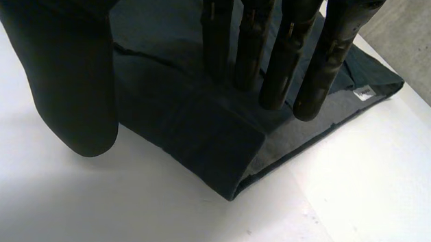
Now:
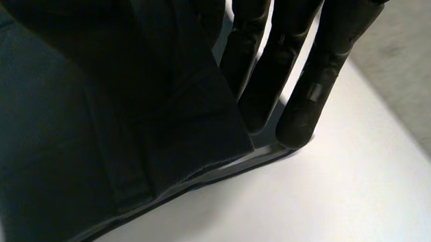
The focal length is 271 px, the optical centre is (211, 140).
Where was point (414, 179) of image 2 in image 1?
out of view
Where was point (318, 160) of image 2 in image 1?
[405, 184]
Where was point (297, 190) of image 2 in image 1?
[389, 214]
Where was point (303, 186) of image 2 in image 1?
[396, 212]
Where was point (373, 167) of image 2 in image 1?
out of view
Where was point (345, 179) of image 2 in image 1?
out of view
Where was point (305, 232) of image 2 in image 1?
out of view
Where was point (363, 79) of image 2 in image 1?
[423, 112]
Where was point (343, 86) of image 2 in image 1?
[407, 113]
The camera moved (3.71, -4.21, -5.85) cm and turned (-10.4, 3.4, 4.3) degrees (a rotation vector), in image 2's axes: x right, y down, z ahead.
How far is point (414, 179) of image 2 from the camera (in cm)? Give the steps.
Match in image 1: out of view, so can't triangulate
Depth ≈ 43.0 cm
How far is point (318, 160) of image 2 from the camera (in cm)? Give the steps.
Match in image 1: (405, 184)
Lens distortion: small
With the camera's turn undone = (405, 184) rotated by (10.4, -3.4, -4.3) degrees = (381, 120)
Shift in x = 381 - 318 = 63 px
Pixels from centre = 381 - 211 = 170 px
Depth = (focal length · move right - pixels from centre · move ahead) / shift = (271 · 3.71 - 170 · (-5.85)) / 63 = (1005.41 - (-994.5)) / 63 = 1999.91 / 63 = 31.7 cm
